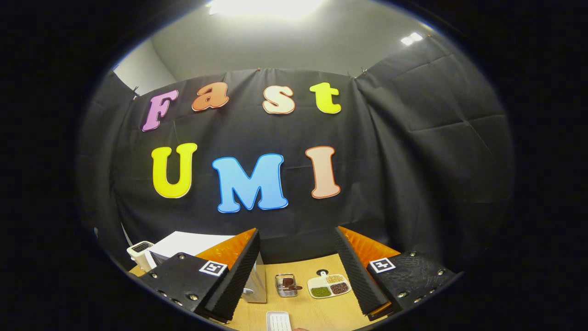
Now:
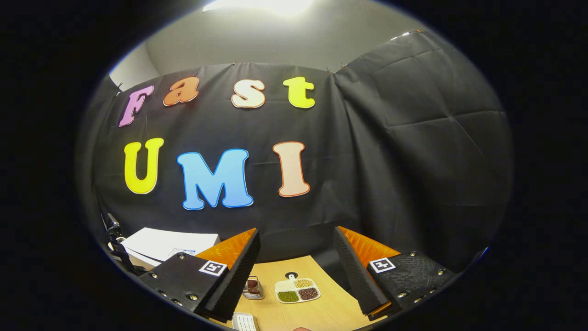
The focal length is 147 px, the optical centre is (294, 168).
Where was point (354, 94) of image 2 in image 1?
[377, 100]
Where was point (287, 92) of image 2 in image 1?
[314, 97]
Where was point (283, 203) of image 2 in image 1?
[316, 204]
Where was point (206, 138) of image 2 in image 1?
[240, 143]
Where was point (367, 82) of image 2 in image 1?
[389, 87]
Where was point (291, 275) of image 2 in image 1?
[322, 272]
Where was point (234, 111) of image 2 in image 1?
[266, 117]
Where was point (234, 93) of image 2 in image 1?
[265, 99]
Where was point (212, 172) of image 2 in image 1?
[248, 176]
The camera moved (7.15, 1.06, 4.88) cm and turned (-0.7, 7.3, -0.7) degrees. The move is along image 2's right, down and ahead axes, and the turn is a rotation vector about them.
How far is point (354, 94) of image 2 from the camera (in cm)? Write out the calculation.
Same point in image 1: (377, 100)
Lens distortion: too large to triangulate
Depth by eye ≈ 74.0 cm
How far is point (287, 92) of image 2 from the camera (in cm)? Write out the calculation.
Same point in image 1: (314, 97)
Lens distortion: too large to triangulate
Depth by eye ≈ 79.2 cm
